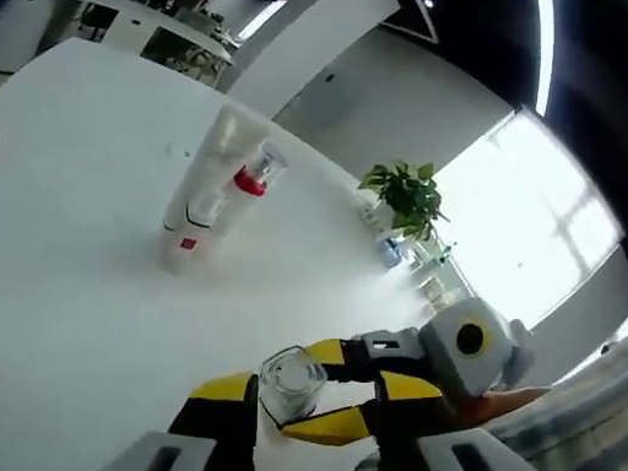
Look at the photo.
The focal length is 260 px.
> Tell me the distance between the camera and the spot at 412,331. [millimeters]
198 mm
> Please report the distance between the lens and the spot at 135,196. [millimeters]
288 mm
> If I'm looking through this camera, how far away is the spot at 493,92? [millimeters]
1928 mm
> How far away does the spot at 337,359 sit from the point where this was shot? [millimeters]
148 mm
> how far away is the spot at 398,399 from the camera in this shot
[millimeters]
72 mm
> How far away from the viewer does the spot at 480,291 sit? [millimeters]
1901 mm
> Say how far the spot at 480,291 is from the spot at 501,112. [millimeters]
1807 mm
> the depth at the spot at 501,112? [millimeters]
1896 mm
